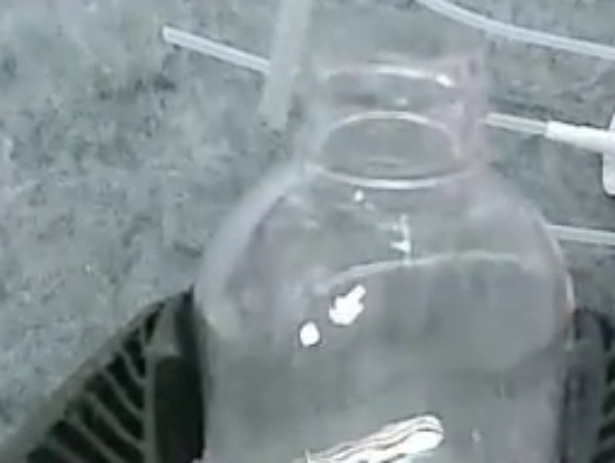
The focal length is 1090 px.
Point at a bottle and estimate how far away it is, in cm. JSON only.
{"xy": [383, 292], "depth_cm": 13.7}
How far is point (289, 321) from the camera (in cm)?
13.5
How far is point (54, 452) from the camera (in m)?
0.104
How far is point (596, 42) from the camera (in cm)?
26.4
